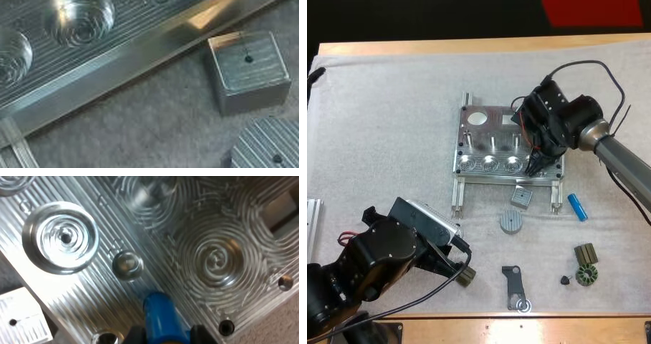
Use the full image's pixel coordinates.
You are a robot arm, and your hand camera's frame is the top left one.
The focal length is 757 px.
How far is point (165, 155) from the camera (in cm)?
44.2
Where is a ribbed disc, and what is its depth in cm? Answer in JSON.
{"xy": [274, 166], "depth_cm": 40.7}
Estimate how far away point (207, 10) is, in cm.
43.4
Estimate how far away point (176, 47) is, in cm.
44.5
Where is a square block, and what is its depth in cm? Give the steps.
Location: (248, 68)
Opposite edges: (239, 32), (257, 108)
Size in pixels = sqrt((257 - 239)^2 + (108 - 32)^2) = 78 px
Real size ≈ 4.6 cm
Depth = focal length * real size / size in pixels = 757 * 4.6 / 78 = 44.6 cm
